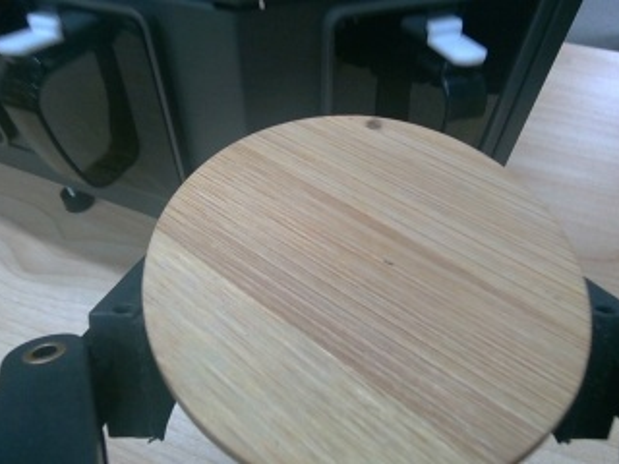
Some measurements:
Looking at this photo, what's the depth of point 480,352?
61 millimetres
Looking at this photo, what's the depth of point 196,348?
62 millimetres
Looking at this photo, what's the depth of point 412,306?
65 millimetres
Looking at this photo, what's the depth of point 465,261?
70 millimetres
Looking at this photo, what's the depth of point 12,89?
127 millimetres
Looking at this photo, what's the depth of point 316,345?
62 millimetres
